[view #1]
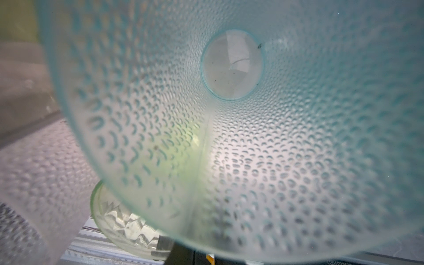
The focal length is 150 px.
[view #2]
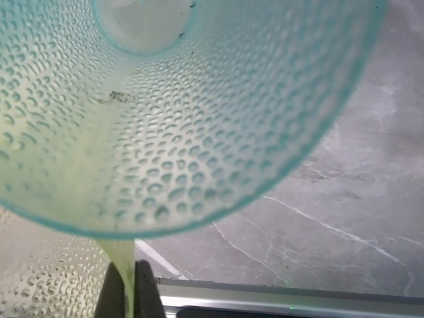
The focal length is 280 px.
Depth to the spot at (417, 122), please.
About 19.6 cm from the camera.
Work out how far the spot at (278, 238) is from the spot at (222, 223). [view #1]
Straight line: 2.2 cm.
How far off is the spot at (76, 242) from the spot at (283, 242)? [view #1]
About 33.4 cm apart.
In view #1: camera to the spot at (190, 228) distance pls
5.6 cm, roughly.
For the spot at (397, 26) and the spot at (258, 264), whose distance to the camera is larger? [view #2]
The spot at (258, 264) is further away.
